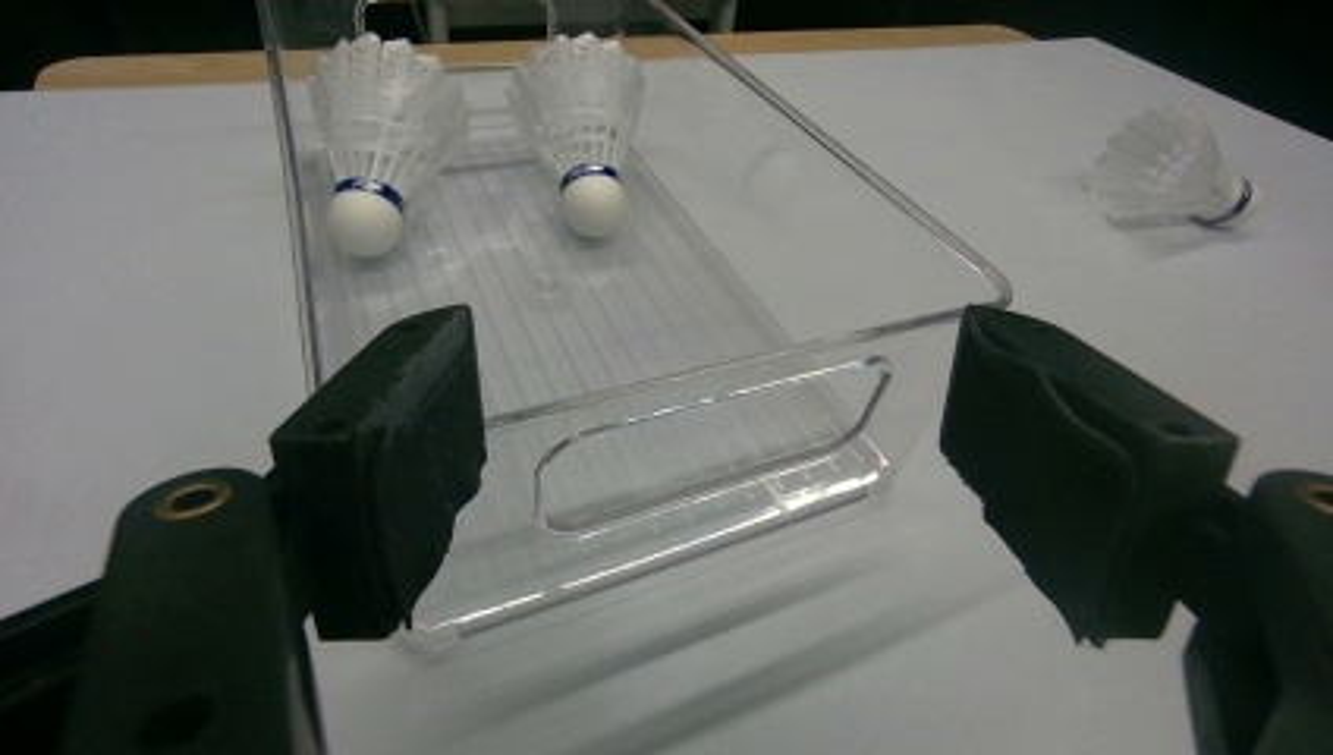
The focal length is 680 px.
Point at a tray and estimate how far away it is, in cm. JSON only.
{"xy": [630, 454], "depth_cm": 21.1}
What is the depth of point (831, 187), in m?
0.22
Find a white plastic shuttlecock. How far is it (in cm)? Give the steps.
Position in the image: (391, 105)
Endpoints: (328, 151), (462, 134)
Size in the image = √((462 - 328)² + (151 - 134)²) = 135 px
Real size ≈ 5.3 cm
Depth = focal length × real size / size in the image = 680 × 5.3 / 135 = 26.7 cm
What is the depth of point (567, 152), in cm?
28.2
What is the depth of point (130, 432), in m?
0.19
